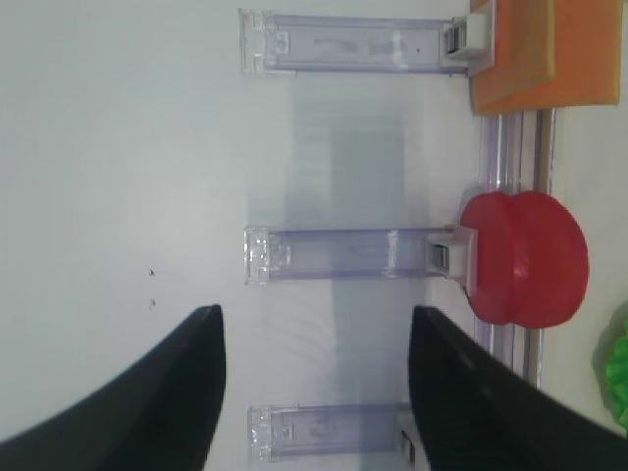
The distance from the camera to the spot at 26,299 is 31.6 centimeters.
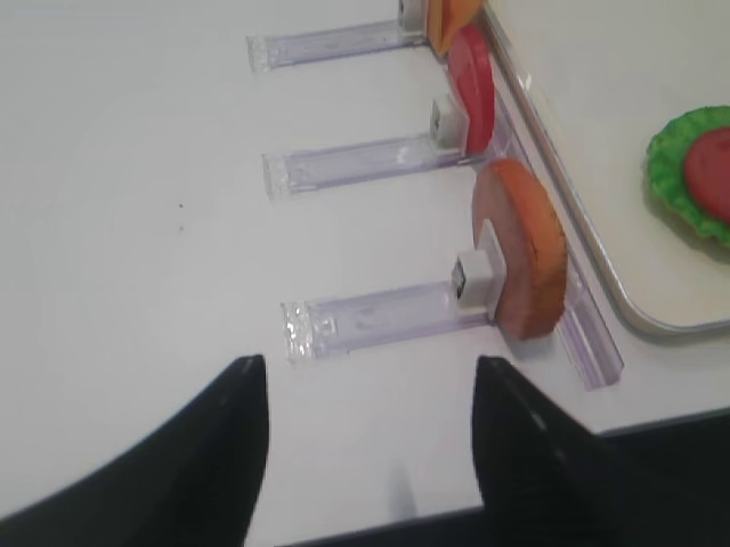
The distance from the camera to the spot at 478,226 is 33.5 centimeters.
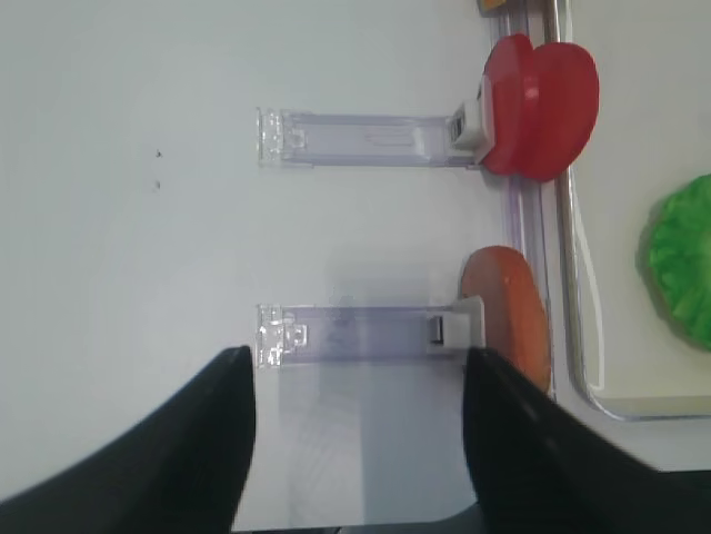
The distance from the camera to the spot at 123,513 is 6.1 centimeters.
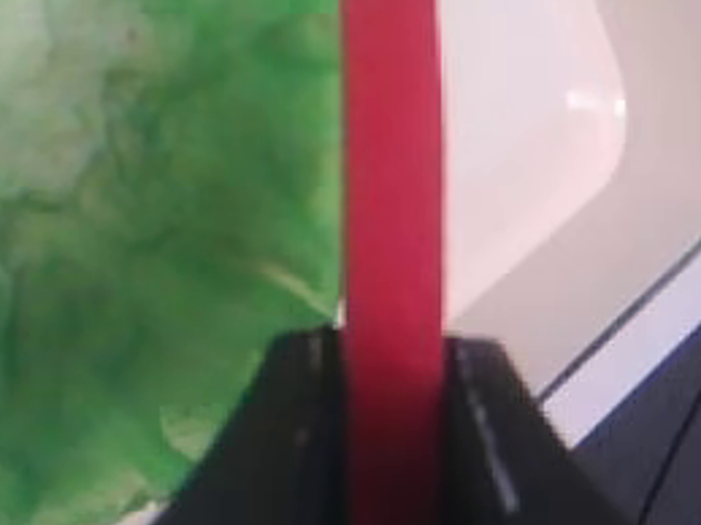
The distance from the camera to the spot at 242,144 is 20.2 centimeters.
